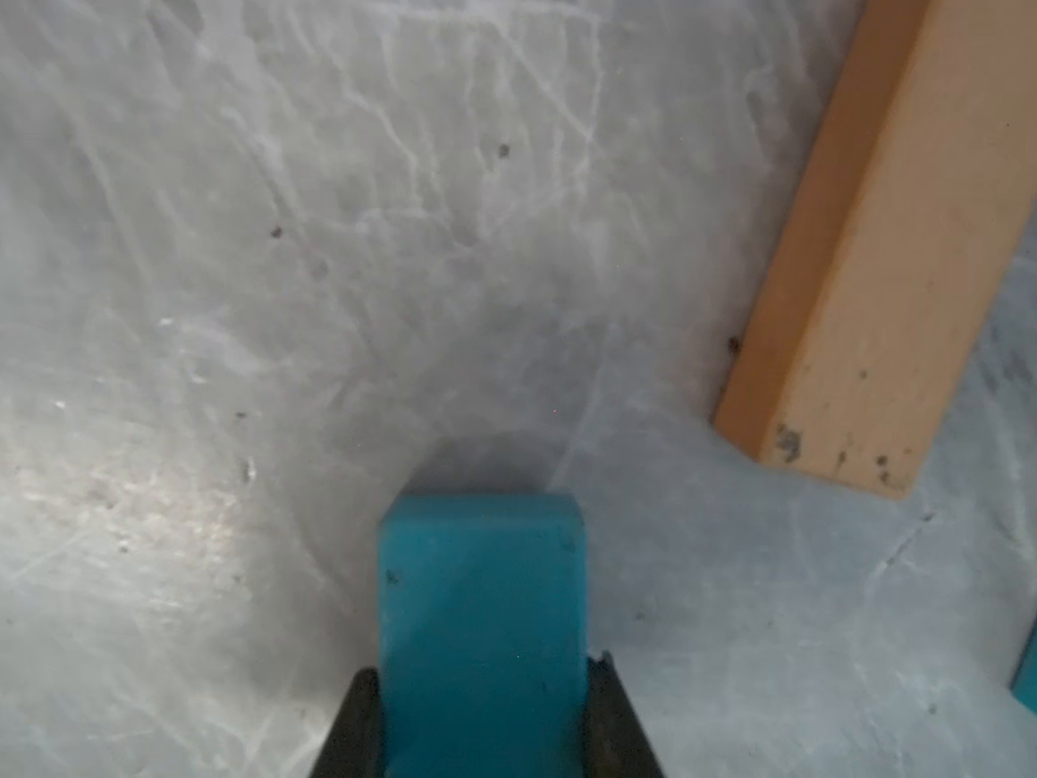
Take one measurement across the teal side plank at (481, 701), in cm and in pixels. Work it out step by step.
True size ≈ 2.8 cm
Edge pixels: (383, 701), (584, 701)
Size in pixels = 584 − 383 = 201 px
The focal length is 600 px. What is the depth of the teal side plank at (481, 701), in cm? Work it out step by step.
Distance from the camera = focal length × true size ÷ size in pixels = 600 × 2.8 ÷ 201 = 8.4 cm
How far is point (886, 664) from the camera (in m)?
0.124
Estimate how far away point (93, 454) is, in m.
0.091
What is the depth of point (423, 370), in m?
0.095
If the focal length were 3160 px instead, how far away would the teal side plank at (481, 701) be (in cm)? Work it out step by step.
Distance from the camera = focal length × true size ÷ size in pixels = 3160 × 2.8 ÷ 201 = 44.0 cm
